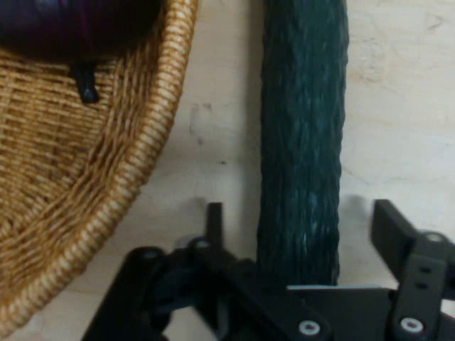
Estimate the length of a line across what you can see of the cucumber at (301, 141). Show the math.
Actual size ≈ 3.5 cm
Edges: (261, 140), (340, 143)
Size in pixels = √((340 − 261)² + (143 − 140)²) = 79 px
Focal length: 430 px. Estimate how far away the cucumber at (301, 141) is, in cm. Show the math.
Distance = focal length × actual size / size in pixels = 430 × 3.5 / 79 = 19.1 cm
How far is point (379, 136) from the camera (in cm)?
21.8
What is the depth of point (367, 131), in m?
0.219
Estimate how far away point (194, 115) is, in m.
0.222
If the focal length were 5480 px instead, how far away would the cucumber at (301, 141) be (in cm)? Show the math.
Distance = focal length × actual size / size in pixels = 5480 × 3.5 / 79 = 242.8 cm
